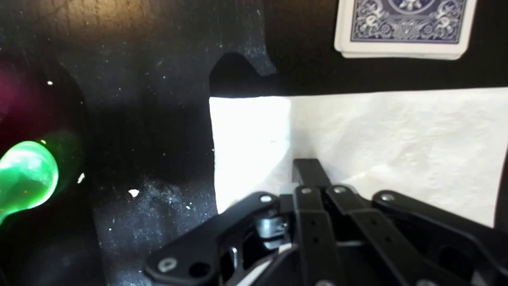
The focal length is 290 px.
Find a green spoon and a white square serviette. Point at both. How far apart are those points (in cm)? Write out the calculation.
Green spoon: at (29, 168), depth ≈ 17.0 cm
White square serviette: at (415, 143), depth ≈ 16.4 cm
Gap in the image plane ≈ 22.2 cm
Depth gap = 17.0 - 16.4 = 0.6 cm
Straight-line distance = √(gap in the image plane² + depth gap²) = √(22.2² + 0.6²) = 22.2 cm
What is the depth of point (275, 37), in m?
0.154
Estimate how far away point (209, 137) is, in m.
0.170
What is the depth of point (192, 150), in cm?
17.2
